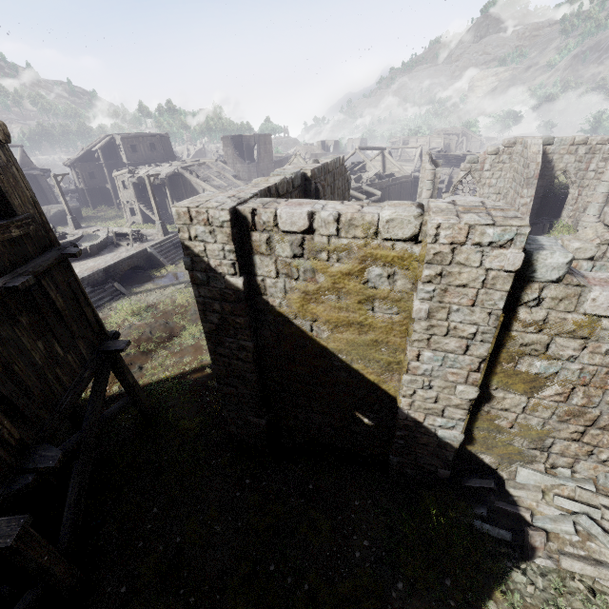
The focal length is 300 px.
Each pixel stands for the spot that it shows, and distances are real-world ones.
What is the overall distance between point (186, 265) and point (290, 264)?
2.32 metres

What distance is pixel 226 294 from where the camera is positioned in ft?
21.4

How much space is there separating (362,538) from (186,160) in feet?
140

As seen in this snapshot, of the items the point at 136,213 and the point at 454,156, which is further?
the point at 454,156

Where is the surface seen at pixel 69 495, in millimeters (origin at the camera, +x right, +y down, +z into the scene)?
(-5251, 4271, 6816)

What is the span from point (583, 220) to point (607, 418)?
2004 centimetres

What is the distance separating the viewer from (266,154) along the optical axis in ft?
168

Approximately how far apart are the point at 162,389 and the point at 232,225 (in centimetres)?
961

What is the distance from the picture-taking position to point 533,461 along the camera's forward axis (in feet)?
21.5

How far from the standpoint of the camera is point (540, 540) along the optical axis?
577cm

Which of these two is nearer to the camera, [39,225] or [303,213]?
[303,213]

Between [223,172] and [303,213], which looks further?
[223,172]

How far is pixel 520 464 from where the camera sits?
6.65 m

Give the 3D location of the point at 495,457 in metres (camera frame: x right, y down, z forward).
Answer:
(4.23, 3.38, 6.75)

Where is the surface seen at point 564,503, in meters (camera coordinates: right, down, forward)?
(5.10, 3.91, 5.96)

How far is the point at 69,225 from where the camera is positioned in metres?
28.1

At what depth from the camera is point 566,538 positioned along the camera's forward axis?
18.8 ft

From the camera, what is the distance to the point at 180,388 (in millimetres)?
12570

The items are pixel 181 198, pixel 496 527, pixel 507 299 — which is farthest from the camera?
pixel 181 198

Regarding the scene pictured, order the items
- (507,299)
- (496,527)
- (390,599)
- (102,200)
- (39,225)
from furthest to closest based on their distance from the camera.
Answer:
(102,200), (39,225), (496,527), (390,599), (507,299)

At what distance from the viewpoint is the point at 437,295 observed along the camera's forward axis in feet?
16.4

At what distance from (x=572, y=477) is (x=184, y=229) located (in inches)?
372

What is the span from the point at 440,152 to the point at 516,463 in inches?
1922
